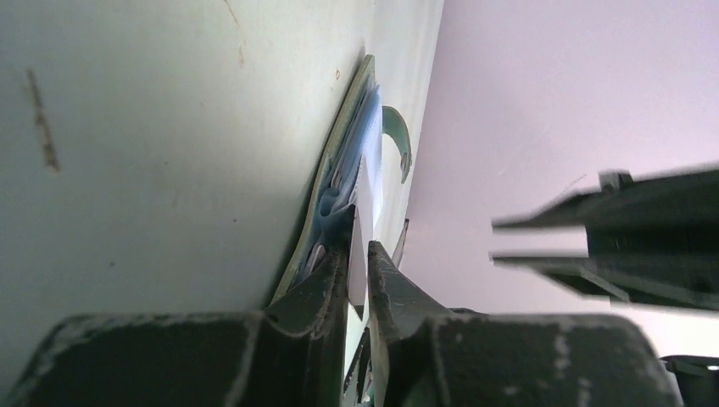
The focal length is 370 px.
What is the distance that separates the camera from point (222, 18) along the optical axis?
0.210ft

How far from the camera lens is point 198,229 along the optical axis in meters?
0.07

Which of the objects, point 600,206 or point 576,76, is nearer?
point 600,206

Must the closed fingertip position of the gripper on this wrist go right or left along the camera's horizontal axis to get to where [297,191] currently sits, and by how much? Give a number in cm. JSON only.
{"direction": "left", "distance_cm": 1.9}

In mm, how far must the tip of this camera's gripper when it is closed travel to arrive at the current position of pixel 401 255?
610

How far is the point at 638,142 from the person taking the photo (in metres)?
0.62

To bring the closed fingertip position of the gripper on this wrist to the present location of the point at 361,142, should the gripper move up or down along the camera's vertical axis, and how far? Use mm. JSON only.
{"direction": "up", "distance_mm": 41}

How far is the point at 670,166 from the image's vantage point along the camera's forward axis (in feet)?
2.02

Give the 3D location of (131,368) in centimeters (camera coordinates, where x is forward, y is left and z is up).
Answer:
(3.1, 2.0, -1.4)

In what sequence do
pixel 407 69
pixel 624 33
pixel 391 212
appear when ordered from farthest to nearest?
1. pixel 624 33
2. pixel 391 212
3. pixel 407 69

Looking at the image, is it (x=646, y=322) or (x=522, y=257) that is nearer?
(x=522, y=257)

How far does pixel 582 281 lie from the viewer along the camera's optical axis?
0.675ft

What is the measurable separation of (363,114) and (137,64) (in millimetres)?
103

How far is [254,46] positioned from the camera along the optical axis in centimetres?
7.6

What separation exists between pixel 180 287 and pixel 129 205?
0.071 ft

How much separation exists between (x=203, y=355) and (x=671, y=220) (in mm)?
199

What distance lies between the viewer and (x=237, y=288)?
3.54 inches

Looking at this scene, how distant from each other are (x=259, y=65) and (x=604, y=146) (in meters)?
0.71

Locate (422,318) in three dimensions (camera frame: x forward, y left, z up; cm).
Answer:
(7.3, -1.2, -2.3)

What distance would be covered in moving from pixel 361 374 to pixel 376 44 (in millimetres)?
347

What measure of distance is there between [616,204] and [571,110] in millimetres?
541

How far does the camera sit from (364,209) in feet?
0.48

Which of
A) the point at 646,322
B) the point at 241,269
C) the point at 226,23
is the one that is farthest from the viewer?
the point at 646,322

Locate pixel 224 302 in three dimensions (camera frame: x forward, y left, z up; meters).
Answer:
(0.085, 0.032, -0.023)

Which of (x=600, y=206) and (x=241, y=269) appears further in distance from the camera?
(x=600, y=206)

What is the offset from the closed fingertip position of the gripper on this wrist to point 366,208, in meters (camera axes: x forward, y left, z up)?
(0.003, -0.004, 0.016)

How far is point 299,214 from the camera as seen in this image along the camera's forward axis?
4.83 inches
